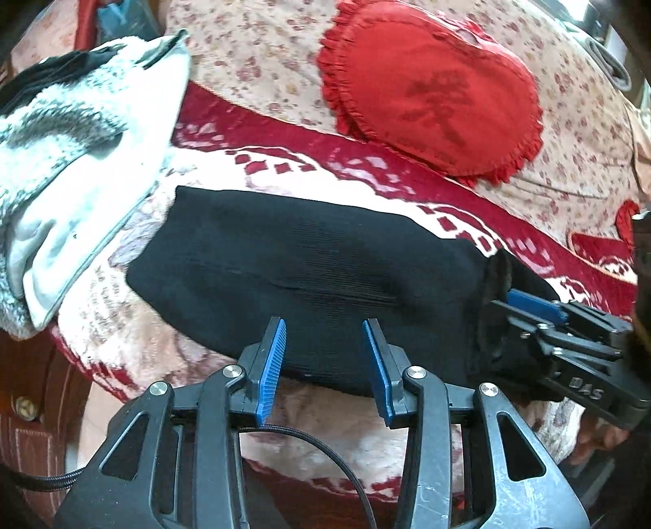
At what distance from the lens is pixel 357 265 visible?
17.4 cm

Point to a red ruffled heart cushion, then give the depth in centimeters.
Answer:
(431, 94), 29.1 centimeters

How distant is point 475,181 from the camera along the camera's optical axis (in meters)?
0.424

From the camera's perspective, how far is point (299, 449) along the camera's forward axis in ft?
0.501

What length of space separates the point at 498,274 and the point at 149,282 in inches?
10.97

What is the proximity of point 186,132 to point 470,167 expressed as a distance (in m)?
0.480

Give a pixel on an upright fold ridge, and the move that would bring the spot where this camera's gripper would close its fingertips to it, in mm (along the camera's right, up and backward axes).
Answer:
[494,285], offset (147, 19, -47)

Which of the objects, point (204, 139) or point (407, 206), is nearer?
point (407, 206)

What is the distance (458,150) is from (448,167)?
40 mm

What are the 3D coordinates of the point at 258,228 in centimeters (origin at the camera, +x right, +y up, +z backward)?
(-4.7, 2.8, -17.9)

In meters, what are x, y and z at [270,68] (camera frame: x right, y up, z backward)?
(-0.107, 0.410, -0.391)

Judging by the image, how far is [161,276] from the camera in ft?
0.500

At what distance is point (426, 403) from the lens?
0.061 meters

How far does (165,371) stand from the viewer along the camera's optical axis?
159mm

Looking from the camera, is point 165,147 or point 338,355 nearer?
point 338,355

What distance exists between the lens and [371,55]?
0.909 ft

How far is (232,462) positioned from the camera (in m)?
0.044

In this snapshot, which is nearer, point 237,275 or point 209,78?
point 237,275

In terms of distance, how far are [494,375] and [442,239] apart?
0.416 feet
